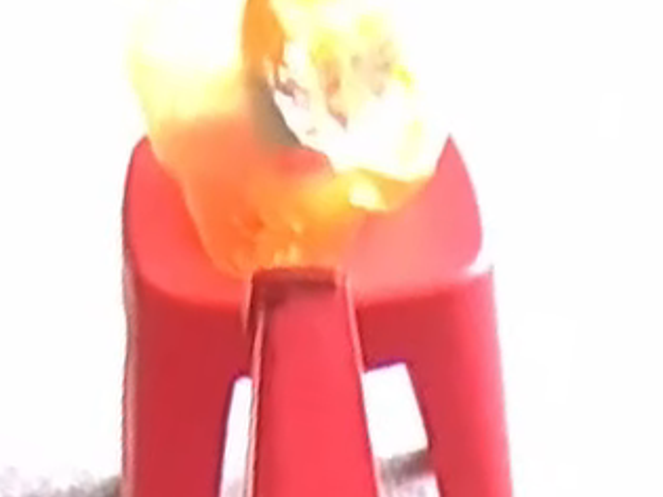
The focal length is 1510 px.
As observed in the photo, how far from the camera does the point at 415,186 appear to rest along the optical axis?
3.621 feet

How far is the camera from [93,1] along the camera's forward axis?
2232 millimetres

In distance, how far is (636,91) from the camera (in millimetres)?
2369

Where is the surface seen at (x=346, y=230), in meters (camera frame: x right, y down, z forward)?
(0.010, -0.013, 1.076)

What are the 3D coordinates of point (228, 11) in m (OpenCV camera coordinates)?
(-0.073, -0.168, 1.075)

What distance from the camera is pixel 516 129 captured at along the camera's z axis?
229.2cm

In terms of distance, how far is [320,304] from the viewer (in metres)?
0.65

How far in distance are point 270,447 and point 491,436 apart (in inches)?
24.34

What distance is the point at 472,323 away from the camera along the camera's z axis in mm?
1153

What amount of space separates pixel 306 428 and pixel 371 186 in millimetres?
487

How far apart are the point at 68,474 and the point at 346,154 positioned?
66.6 cm

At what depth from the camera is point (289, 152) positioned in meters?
1.09

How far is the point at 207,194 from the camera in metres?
1.08

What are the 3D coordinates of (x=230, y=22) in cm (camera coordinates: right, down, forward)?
(-7.2, -16.1, 107.4)

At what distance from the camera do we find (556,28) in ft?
7.96
